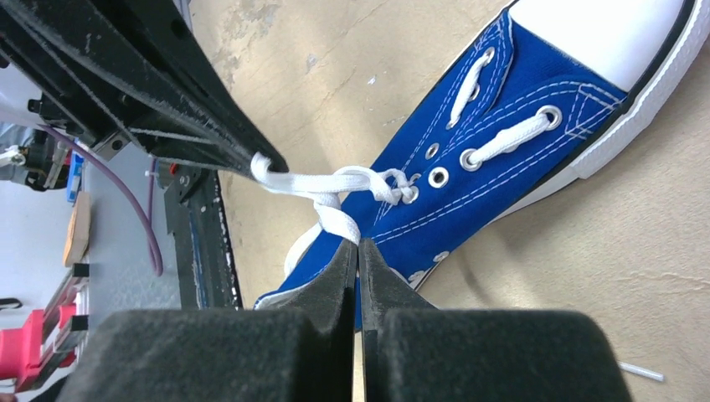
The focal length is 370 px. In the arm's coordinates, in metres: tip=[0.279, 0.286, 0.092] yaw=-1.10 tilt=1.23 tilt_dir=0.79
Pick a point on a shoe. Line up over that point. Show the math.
Shoe: pixel (558, 84)
Where the gripper would land: (398, 249)
Error right in the image: about 0.073 m
Error up in the image: about 0.058 m
Image right, in the arm's axes = (cos(yaw), sin(yaw)) = (cos(-1.10), sin(-1.10)) = (0.454, -0.891)
Image up, in the arm's axes = (-sin(yaw), cos(yaw)) = (0.891, 0.454)
Move = error right * image right + error up * image up = 0.073 * (0.454, -0.891) + 0.058 * (0.891, 0.454) = (0.085, -0.039) m
Goal = tip + move = (0.279, 0.286) + (0.085, -0.039) = (0.364, 0.247) m
Length of the move = sqrt(0.085^2 + (-0.039)^2) = 0.094 m
Lined up before the move (within 0.02 m)? 0.094 >= 0.02, so no
